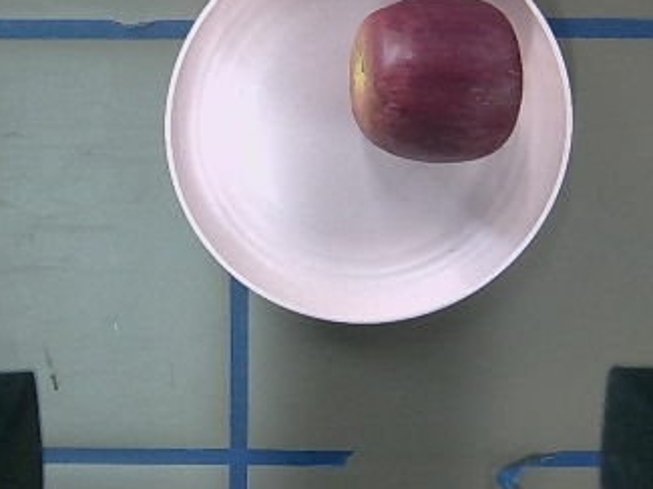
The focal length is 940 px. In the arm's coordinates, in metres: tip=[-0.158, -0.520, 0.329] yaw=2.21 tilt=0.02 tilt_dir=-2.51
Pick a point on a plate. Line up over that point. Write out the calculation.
Plate: pixel (336, 228)
Going straight down, the gripper lands at: (289, 122)
Error right in the image ≈ 0.025 m
Error up in the image ≈ -0.056 m
Image right, in the arm's axes = (cos(yaw), sin(yaw)) = (cos(2.21), sin(2.21)) = (-0.597, 0.803)
Image up, in the arm's axes = (-sin(yaw), cos(yaw)) = (-0.803, -0.597)
Move = error right × image right + error up × image up = 0.025 × (-0.597, 0.803) + (-0.056) × (-0.803, -0.597) = (0.030, 0.054) m
Goal = tip + move = (-0.158, -0.520) + (0.030, 0.054) = (-0.128, -0.466) m
Distance to move = √(0.030² + 0.054²) = 0.062 m
Lined up before the move (within 0.02 m)? 0.062 ≥ 0.02, so no
